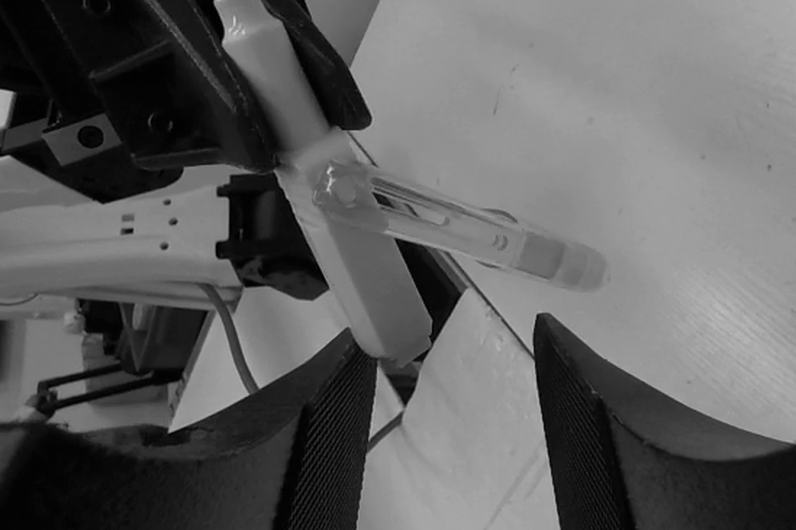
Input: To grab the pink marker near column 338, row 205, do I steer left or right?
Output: left
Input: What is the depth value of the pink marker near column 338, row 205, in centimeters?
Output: 9.6 centimetres
